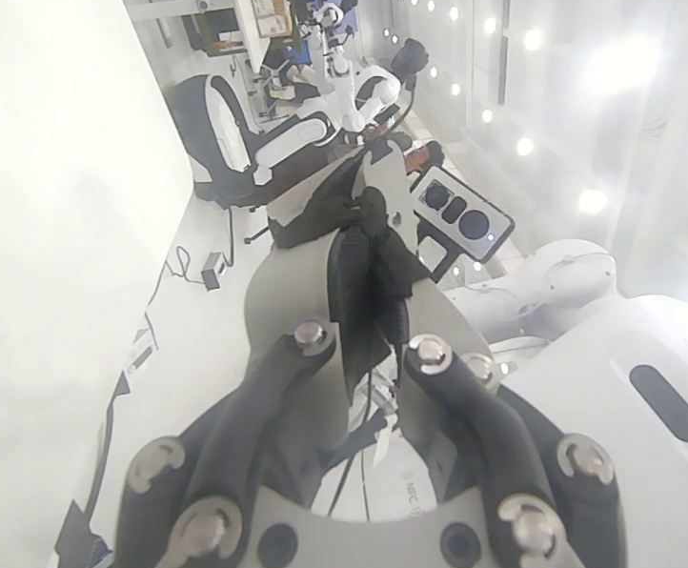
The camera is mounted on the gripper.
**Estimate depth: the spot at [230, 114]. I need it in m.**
2.27m.

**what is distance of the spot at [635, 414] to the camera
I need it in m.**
0.35m.

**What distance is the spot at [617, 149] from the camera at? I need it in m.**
3.90m.

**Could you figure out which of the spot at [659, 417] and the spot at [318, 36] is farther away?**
The spot at [318, 36].

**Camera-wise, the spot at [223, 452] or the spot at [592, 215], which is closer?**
The spot at [223, 452].

